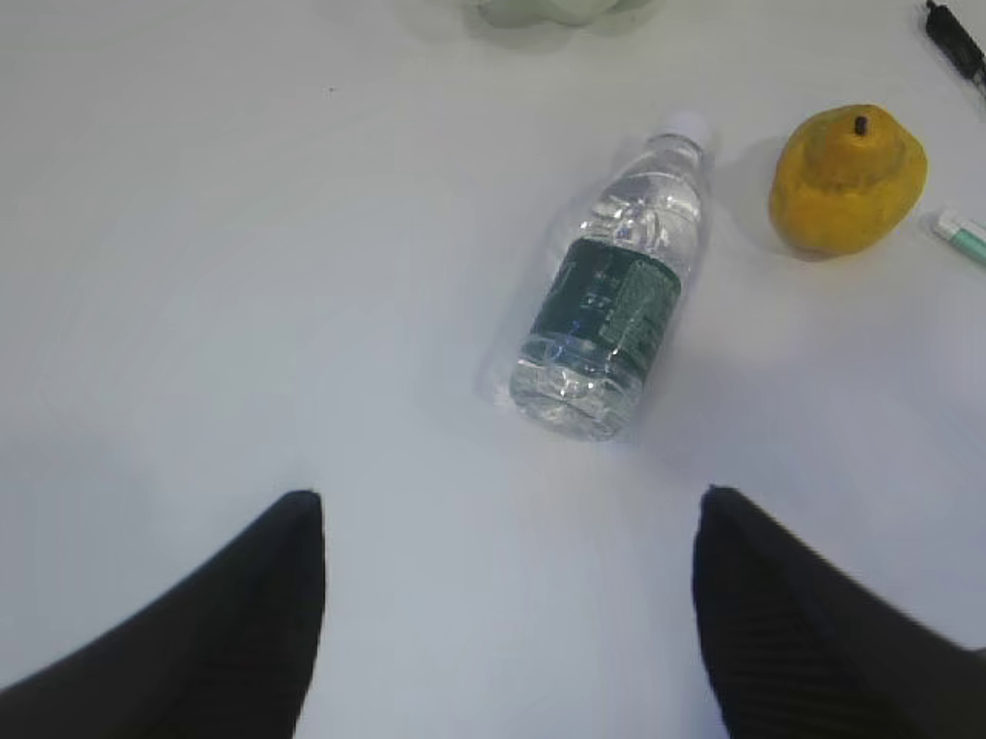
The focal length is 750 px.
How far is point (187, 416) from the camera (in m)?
0.40
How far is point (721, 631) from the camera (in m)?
0.11
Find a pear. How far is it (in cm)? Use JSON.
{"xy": [848, 180], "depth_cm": 35.0}
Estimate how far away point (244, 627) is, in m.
0.09
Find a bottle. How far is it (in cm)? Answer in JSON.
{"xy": [609, 294], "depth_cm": 34.4}
